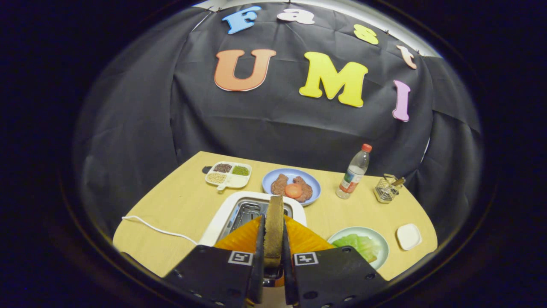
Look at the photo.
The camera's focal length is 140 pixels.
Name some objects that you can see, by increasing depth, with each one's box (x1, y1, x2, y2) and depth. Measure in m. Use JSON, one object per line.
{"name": "clear plastic bottle", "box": [336, 144, 372, 199], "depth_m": 0.393}
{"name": "metal wire basket", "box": [374, 174, 402, 203], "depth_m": 0.419}
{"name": "brown meat steak", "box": [293, 176, 313, 202], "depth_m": 0.431}
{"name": "red tomato slice", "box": [285, 184, 303, 198], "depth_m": 0.432}
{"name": "brown meat steak", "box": [271, 174, 288, 196], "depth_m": 0.452}
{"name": "white divided tray", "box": [205, 161, 252, 191], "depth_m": 0.455}
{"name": "yellow foam letter", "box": [299, 52, 368, 107], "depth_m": 0.541}
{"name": "blue plate", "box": [262, 168, 321, 206], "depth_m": 0.549}

